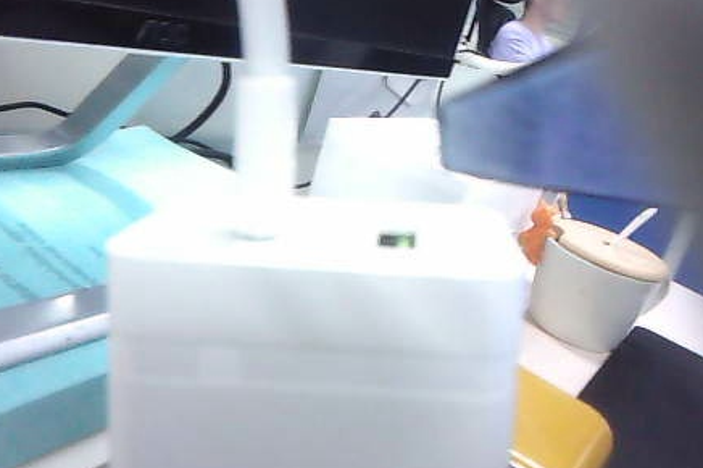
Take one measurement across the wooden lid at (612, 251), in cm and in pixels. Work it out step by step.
Real span ≈ 8.9 cm
Opposite edges: (562, 230), (667, 275)
Span in the image = sqrt((667 - 562)^2 + (275 - 230)^2) = 114 px
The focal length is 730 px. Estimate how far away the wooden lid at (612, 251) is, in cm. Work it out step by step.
Depth = focal length * real span / span in the image = 730 * 8.9 / 114 = 57.0 cm
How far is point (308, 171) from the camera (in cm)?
62.5
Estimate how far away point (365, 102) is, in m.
0.668
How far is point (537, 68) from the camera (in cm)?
12.3
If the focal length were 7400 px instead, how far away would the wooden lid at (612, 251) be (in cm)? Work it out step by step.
Depth = focal length * real span / span in the image = 7400 * 8.9 / 114 = 577.7 cm
